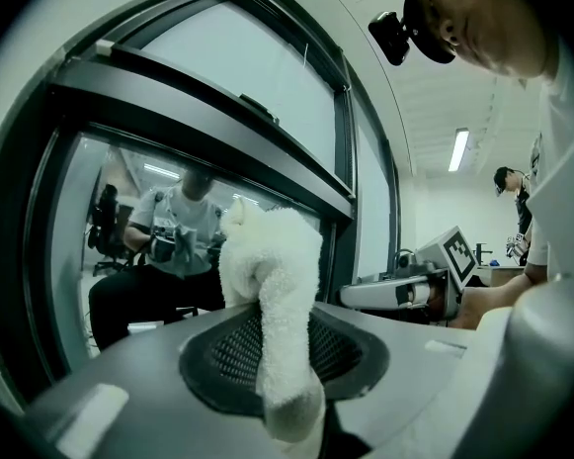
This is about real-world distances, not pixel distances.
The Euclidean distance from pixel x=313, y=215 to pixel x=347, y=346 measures 20.5 inches.
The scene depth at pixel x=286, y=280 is 3.5 inches.
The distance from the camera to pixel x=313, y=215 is 22.2 inches.
